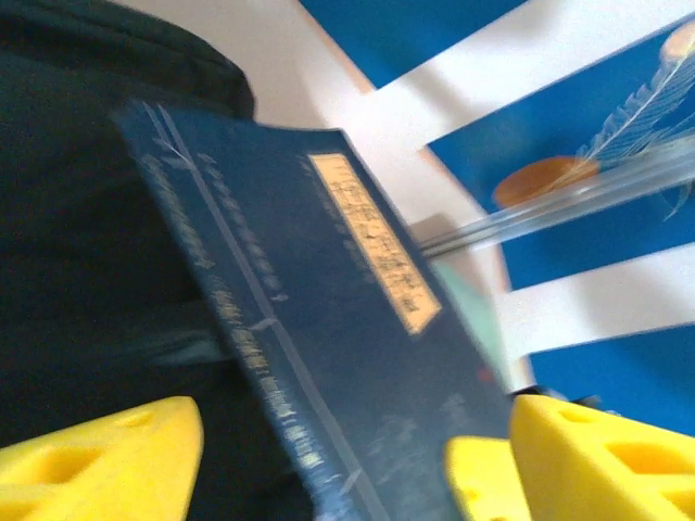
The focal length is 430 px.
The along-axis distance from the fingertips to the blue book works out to 5.6 centimetres.
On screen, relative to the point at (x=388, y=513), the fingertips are higher.
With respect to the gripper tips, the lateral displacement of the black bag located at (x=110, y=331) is 12.6 centimetres left.
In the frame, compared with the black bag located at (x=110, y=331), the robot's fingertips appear lower.
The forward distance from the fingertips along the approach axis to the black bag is 11.2 centimetres.
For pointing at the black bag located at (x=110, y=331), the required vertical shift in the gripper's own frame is down.
